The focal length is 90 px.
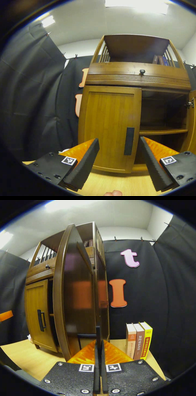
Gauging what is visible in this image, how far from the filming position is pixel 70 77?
1.210m

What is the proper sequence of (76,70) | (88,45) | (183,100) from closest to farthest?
(183,100) < (76,70) < (88,45)

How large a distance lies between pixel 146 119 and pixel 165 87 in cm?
43.5

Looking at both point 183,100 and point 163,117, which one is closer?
point 183,100

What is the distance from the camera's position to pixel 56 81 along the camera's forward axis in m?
1.130

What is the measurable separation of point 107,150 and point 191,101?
0.496 meters

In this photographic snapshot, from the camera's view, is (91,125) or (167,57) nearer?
(91,125)

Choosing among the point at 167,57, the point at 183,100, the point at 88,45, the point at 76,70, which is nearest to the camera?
the point at 183,100

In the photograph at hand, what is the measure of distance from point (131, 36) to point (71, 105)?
110.3 centimetres

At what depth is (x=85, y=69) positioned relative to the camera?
44.66 inches

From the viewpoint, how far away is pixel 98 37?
214.2 centimetres

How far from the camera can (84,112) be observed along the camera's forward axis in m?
0.423

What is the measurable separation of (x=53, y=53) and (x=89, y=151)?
4.406 feet

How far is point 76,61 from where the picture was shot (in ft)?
4.211

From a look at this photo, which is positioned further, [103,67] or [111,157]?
[103,67]

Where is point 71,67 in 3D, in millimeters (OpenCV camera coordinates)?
(-449, -542, 1266)

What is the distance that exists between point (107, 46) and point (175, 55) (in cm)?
64.2

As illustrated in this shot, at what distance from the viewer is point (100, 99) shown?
0.413 m

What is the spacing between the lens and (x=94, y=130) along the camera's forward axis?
391 millimetres

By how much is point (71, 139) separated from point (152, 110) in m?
1.107

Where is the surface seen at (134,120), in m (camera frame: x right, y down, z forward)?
(0.154, 0.114, 0.342)

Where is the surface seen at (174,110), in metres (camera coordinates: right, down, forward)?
(0.549, 0.108, 0.452)

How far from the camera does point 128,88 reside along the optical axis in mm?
378
